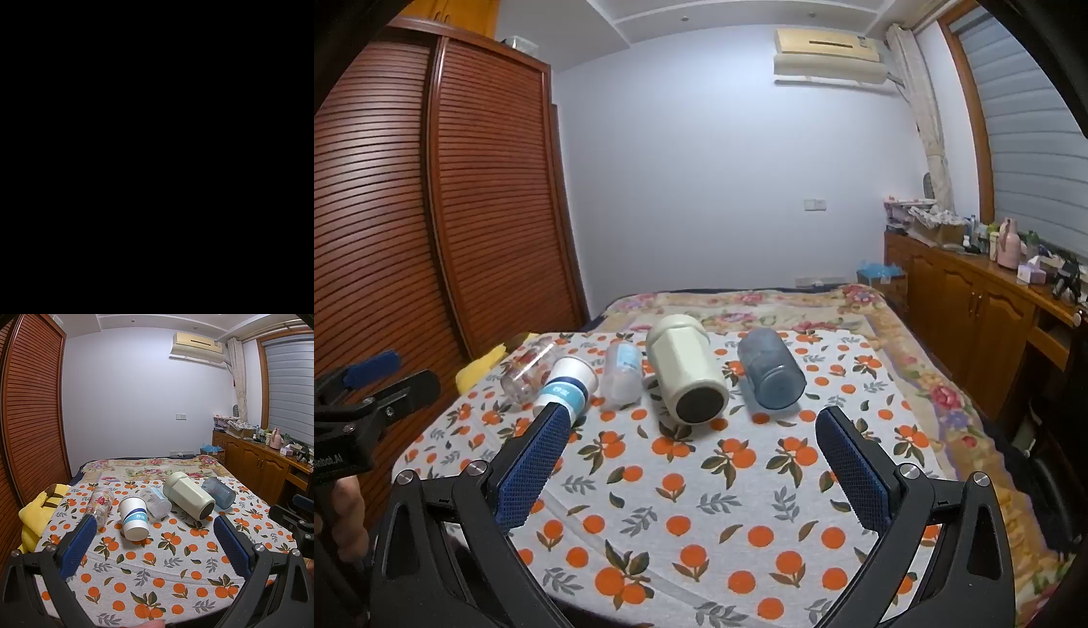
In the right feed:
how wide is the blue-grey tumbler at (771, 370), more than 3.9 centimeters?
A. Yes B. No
A
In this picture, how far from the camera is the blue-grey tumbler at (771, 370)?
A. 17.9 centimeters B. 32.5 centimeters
B
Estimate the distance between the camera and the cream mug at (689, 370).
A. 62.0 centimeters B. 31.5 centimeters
B
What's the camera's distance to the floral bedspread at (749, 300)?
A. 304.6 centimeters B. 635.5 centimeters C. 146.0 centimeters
C
